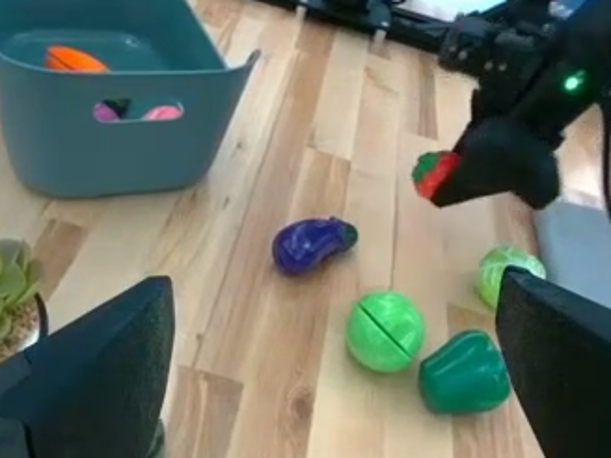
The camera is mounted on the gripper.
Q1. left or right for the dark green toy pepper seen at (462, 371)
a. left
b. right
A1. b

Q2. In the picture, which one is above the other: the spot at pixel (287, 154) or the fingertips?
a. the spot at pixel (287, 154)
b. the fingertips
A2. a

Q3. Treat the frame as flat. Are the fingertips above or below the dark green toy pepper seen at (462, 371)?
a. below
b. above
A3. b

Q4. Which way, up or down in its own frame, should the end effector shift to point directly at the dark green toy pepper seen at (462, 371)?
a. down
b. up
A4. a

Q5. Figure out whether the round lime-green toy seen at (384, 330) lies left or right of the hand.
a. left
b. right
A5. b

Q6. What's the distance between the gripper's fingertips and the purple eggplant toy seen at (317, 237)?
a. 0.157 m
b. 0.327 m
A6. b

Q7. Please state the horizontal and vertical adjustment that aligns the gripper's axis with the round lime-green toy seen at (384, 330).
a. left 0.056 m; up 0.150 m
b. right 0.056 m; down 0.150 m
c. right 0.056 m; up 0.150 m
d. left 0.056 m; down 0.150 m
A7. b

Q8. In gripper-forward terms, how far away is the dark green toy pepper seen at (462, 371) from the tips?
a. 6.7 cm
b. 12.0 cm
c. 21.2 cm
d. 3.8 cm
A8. c

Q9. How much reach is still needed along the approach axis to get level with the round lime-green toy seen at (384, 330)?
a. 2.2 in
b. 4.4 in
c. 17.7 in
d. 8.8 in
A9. d

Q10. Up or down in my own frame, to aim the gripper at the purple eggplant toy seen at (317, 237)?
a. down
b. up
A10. a

